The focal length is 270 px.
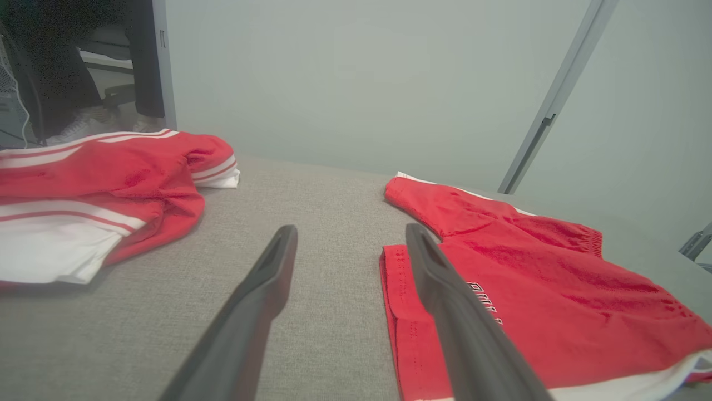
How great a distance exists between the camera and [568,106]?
744 mm

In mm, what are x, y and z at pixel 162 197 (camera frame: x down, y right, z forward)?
(5, -174, 248)

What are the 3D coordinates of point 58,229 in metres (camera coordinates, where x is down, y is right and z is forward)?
(0.029, -0.232, 0.206)

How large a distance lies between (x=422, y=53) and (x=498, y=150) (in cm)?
36.0

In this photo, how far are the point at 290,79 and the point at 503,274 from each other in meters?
0.605

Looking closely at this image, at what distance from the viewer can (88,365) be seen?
15.8cm

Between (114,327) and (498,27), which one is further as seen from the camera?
(498,27)

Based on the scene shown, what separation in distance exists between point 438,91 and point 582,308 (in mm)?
575

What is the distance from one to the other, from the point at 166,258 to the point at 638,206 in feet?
4.445

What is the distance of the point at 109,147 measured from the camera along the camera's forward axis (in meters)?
0.239

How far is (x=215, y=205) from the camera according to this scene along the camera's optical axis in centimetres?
30.5

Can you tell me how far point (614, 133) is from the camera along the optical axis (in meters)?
0.788

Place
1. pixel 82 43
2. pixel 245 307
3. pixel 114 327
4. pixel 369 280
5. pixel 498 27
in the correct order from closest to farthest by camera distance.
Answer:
1. pixel 245 307
2. pixel 114 327
3. pixel 369 280
4. pixel 498 27
5. pixel 82 43

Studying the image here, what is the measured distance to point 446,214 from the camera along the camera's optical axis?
357 millimetres

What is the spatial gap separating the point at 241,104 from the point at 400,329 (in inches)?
25.74

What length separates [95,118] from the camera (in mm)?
921

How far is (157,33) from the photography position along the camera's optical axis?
0.599m

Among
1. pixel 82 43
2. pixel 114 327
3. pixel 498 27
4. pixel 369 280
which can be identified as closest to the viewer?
pixel 114 327

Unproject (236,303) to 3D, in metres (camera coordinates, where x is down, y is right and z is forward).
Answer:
(0.030, -0.031, 0.073)

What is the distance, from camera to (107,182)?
0.226 meters

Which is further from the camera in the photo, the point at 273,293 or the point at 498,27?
the point at 498,27

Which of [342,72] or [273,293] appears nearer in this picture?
[273,293]

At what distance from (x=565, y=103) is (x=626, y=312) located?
0.688m
